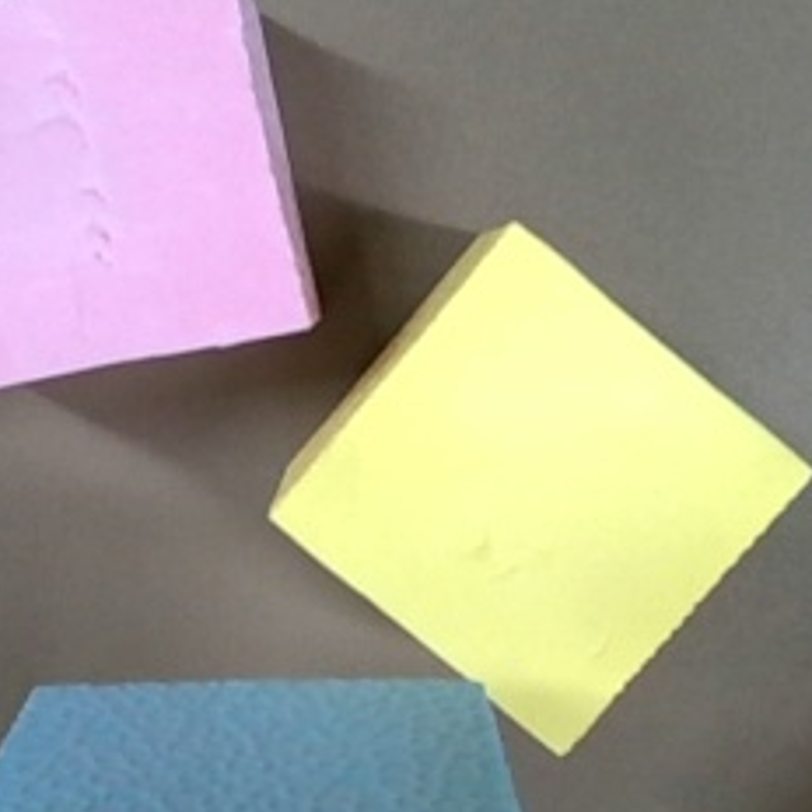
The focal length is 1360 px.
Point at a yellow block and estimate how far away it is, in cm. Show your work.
Position in the image: (533, 488)
Edge pixels: (384, 361), (683, 613)
Span in the image = √((683 − 384)² + (613 − 361)²) = 391 px
Physical span ≈ 6.2 cm
Distance from the camera = focal length × physical span / span in the image = 1360 × 6.2 / 391 = 21.6 cm
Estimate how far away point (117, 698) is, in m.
0.16
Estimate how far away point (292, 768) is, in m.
0.14
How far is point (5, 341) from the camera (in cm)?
21.2
